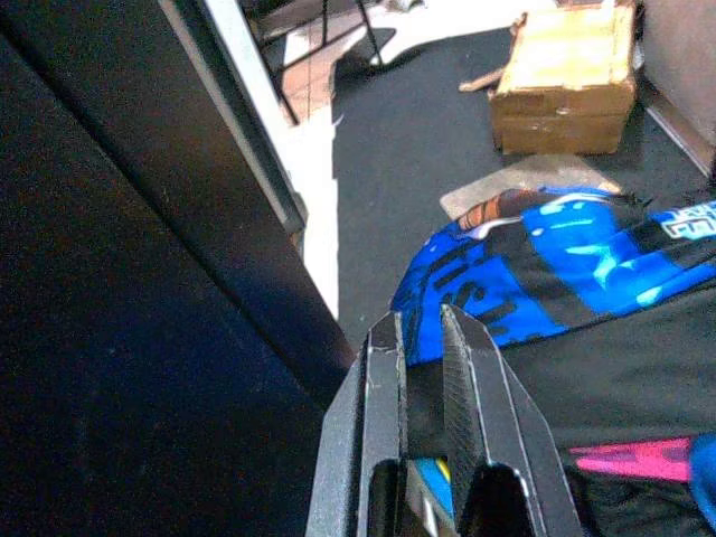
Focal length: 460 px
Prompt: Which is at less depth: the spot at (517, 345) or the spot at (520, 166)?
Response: The spot at (517, 345)

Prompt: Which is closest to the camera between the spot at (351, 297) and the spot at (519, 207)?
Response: The spot at (519, 207)

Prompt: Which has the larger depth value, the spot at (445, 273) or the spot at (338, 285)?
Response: The spot at (338, 285)

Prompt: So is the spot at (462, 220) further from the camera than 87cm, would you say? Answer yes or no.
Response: No

